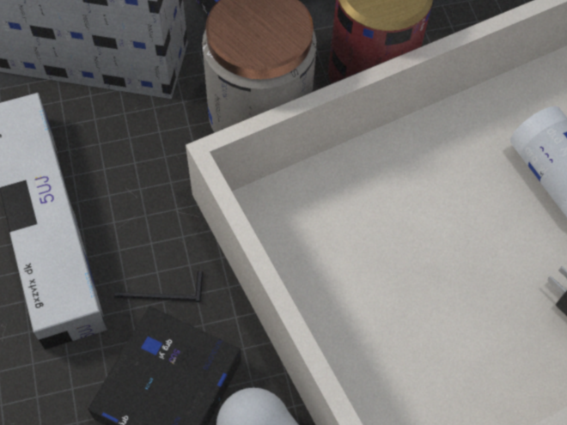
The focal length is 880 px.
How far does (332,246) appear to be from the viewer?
2.261 feet

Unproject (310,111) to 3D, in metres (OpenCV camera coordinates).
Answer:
(0.021, -0.077, 0.666)

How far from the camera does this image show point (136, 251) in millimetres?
687

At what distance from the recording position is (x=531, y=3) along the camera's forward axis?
0.717 meters

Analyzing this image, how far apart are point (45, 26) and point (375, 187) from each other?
29.4 centimetres

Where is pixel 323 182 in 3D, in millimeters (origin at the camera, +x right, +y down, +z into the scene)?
(33, -25, 717)

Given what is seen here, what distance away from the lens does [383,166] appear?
2.379 ft

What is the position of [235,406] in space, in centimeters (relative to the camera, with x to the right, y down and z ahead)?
(-3.2, 12.9, 58.4)

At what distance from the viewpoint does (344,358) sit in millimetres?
647

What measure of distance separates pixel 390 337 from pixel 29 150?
12.32 inches

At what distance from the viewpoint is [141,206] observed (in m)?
0.705

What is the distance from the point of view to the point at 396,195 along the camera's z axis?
2.338 feet

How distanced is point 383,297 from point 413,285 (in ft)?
0.084

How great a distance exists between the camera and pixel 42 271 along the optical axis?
634mm

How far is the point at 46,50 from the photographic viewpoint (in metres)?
0.724

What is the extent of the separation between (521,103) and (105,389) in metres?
0.421
